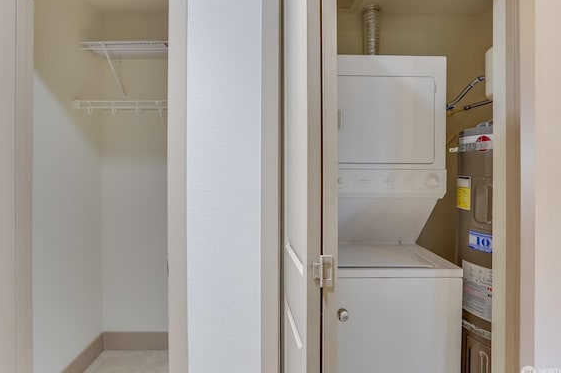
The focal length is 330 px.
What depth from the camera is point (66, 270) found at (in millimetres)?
2144

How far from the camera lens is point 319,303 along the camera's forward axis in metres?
0.87

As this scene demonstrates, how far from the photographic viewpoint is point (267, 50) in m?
1.27

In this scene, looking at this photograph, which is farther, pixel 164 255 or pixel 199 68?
pixel 164 255

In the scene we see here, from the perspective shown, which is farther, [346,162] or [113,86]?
[113,86]

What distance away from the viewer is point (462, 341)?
146 centimetres

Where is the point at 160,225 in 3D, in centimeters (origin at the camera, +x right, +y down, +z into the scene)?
(-94, 30, 260)

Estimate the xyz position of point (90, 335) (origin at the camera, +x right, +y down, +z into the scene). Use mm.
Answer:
(-1388, 1086, 2436)

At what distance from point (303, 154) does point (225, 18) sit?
29.2 inches

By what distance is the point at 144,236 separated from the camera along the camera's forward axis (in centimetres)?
260

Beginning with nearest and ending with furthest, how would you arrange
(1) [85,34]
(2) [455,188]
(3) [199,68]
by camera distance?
(3) [199,68]
(2) [455,188]
(1) [85,34]

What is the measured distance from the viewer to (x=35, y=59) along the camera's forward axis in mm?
1837

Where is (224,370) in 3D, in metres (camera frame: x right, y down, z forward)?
(-0.22, 0.73, 1.34)

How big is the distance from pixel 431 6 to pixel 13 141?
222 cm

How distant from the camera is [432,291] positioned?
1.38 metres

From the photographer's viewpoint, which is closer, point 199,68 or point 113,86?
point 199,68

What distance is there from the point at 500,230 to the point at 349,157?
2.37 ft

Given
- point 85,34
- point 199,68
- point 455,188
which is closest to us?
point 199,68

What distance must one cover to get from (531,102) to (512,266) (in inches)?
15.0

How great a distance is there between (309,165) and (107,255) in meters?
2.32

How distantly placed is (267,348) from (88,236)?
5.69 feet

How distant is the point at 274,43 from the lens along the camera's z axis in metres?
1.27

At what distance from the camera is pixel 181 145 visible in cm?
129
